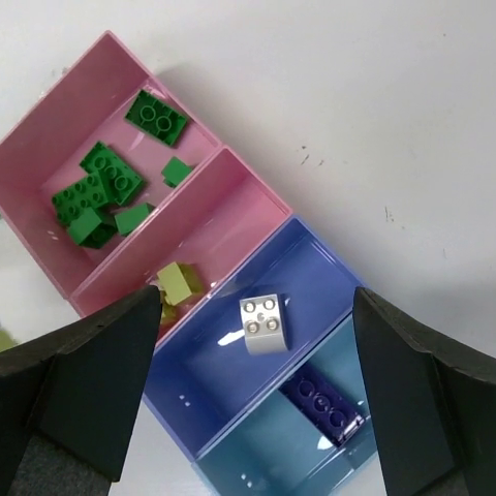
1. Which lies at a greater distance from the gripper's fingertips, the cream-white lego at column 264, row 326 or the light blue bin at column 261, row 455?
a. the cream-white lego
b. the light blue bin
b. the light blue bin
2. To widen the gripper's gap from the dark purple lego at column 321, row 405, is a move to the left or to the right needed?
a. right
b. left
b. left
